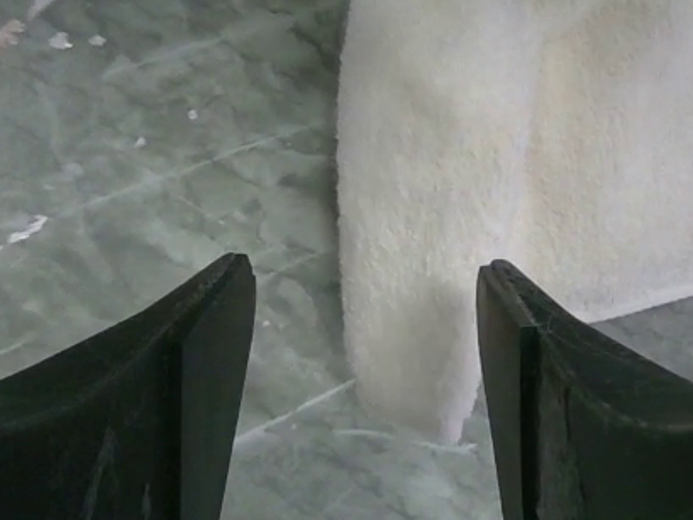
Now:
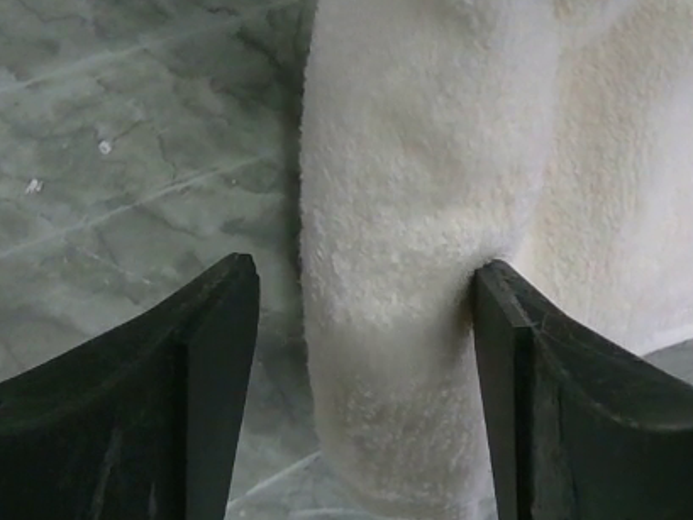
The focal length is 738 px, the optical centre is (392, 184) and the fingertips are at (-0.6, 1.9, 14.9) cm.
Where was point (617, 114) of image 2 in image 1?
[592, 90]
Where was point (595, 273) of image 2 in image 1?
[584, 225]
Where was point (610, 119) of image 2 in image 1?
[587, 94]
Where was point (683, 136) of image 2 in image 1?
[654, 109]
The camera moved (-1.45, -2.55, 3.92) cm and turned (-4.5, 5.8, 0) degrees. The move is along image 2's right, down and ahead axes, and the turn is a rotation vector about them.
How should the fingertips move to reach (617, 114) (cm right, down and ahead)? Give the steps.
Match in image 1: (592, 90)
Lens distortion: small
Without the rotation = (592, 90) rotated by (4.5, -5.8, 0) degrees = (516, 33)
Parallax in x = 516 - 617 = -101 px
Pixels from centre = 516 - 392 = 124 px
Depth = (focal length * move right - pixels from centre * move ahead) / parallax = (738 * (-1.45) - 124 * 3.92) / (-101) = (-1070.1 - 486.08) / (-101) = -1556.18 / (-101) = 15.4 cm
Right of the camera = (x - centre x) * depth / focal length = (617 - 392) * 15.4 / 738 = 4.7 cm
Down from the camera = (y - centre y) * depth / focal length = (114 - 184) * 15.4 / 738 = -1.5 cm
From the fingertips = (right, down, depth) - fingertips = (4.7, -1.5, 15.4) - (-0.6, 1.9, 14.9) = (5.3, -3.4, 0.5) cm
Between the fingers? no
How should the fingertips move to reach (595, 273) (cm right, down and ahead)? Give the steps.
Match in image 1: (584, 225)
Lens distortion: small
Without the rotation = (584, 225) rotated by (4.5, -5.8, 0) degrees = (506, 167)
Parallax in y = 167 - 273 = -106 px
Pixels from centre = 167 - 184 = -17 px
Depth = (focal length * move down - pixels from centre * move ahead) / parallax = (738 * (-2.55) - (-17) * 3.92) / (-106) = (-1881.9 - (-66.64)) / (-106) = -1815.26 / (-106) = 17.1 cm
Right of the camera = (x - centre x) * depth / focal length = (595 - 392) * 17.1 / 738 = 4.7 cm
Down from the camera = (y - centre y) * depth / focal length = (273 - 184) * 17.1 / 738 = 2.1 cm
From the fingertips = (right, down, depth) - fingertips = (4.7, 2.1, 17.1) - (-0.6, 1.9, 14.9) = (5.3, 0.2, 2.2) cm
Between the fingers? no
